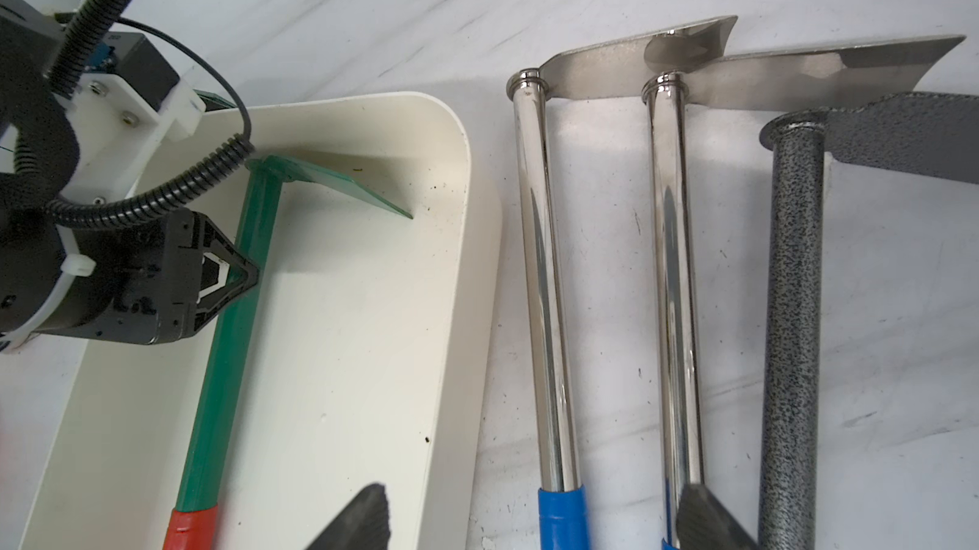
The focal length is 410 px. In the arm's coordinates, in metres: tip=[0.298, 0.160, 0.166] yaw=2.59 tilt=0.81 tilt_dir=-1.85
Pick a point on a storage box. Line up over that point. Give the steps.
Storage box: pixel (356, 350)
Going straight down, the gripper lands at: (612, 452)
Offset right in the image ≈ -0.175 m
Offset up in the image ≈ 0.059 m
Image right, in the arm's axes = (cos(yaw), sin(yaw)) = (cos(2.59), sin(2.59)) = (-0.852, 0.524)
Image up, in the arm's axes = (-sin(yaw), cos(yaw)) = (-0.524, -0.852)
Move = offset right × image right + offset up × image up = -0.175 × (-0.852, 0.524) + 0.059 × (-0.524, -0.852) = (0.118, -0.142) m
Target = tip + move = (0.298, 0.160) + (0.118, -0.142) = (0.416, 0.018) m
Length of the move = √(0.118² + (-0.142)²) = 0.185 m
Lined up before the move (within 0.02 m)? 0.185 ≥ 0.02, so no
